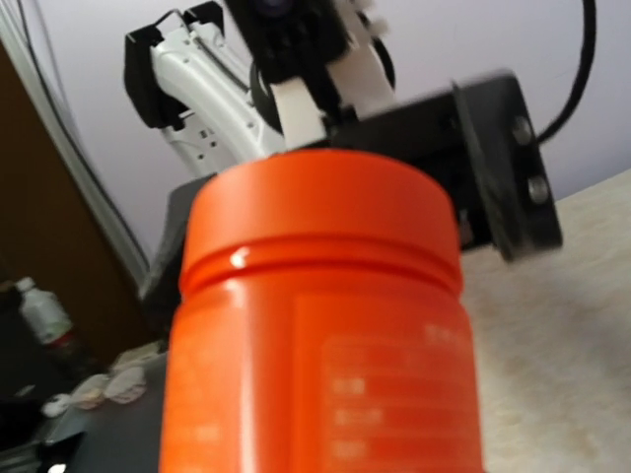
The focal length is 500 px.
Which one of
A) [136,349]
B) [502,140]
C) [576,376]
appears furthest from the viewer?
[136,349]

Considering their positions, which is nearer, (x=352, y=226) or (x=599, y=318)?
(x=352, y=226)

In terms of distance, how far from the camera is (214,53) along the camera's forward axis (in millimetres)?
389

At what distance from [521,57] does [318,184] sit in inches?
30.13

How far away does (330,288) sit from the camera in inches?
2.50

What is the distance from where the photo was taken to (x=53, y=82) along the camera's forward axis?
2.375 ft

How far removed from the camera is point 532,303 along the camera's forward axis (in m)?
0.543

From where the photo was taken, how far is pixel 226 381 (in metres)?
0.061

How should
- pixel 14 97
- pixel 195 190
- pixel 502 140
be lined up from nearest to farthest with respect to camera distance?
1. pixel 502 140
2. pixel 195 190
3. pixel 14 97

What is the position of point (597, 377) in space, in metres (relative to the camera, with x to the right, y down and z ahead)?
(0.253, 0.124, 0.398)

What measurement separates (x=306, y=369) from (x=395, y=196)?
29mm

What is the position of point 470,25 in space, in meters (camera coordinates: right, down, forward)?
(0.238, -0.315, 0.696)

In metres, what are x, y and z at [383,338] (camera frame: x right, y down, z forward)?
(0.009, 0.013, 0.062)

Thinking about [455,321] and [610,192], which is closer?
[455,321]

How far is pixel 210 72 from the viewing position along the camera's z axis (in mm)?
375

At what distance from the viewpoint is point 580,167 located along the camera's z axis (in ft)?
2.522

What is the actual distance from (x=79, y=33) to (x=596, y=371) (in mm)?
803

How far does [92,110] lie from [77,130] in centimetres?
4.2

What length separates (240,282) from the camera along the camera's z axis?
0.067 metres

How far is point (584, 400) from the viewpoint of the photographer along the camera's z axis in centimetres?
38.4

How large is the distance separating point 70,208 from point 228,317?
85.6 centimetres

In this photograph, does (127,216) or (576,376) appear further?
(127,216)

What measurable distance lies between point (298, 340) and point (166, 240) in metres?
0.111
